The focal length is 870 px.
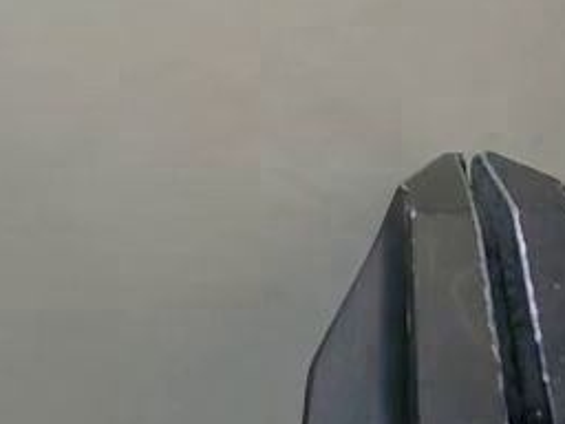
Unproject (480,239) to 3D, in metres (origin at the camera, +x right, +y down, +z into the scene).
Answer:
(0.016, 0.002, 0.071)

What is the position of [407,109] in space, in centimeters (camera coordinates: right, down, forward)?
(1.7, -1.4, 11.6)

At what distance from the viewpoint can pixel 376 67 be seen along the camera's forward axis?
12.0 cm

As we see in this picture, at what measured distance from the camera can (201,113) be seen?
11.7 cm

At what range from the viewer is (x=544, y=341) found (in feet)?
0.206

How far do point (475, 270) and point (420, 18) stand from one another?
0.064 m

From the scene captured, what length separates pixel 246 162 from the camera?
113mm

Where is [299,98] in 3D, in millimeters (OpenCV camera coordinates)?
(2, -15, 118)

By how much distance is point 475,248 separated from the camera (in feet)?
0.231

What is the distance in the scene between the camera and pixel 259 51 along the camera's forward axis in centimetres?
12.2

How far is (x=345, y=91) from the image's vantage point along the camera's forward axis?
118 millimetres

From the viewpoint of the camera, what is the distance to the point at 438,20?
123 millimetres

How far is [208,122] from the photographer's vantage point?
11.7 centimetres
